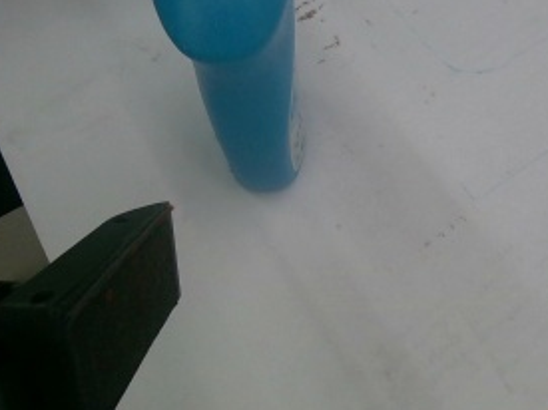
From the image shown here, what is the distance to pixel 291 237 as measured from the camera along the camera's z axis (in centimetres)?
29.3

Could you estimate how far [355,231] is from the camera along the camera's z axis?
286mm

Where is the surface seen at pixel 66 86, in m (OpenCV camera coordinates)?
(-0.159, -0.093, 0.357)

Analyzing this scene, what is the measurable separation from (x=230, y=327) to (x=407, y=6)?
0.879ft

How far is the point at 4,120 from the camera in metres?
0.360

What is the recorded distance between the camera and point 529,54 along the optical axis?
298 millimetres

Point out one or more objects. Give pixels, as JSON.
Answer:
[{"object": "blue bottle", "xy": [248, 84]}]

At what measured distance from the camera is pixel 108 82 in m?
0.350

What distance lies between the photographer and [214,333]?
0.287m

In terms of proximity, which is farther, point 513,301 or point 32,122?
point 32,122

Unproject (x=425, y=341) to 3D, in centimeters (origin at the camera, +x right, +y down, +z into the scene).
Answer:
(9.4, 8.5, 26.0)

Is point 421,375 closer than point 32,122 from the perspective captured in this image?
Yes

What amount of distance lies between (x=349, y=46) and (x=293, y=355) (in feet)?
0.728

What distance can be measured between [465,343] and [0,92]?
390mm

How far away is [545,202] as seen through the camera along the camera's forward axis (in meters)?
0.264

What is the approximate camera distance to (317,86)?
0.313 metres

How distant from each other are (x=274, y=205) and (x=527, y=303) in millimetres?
173
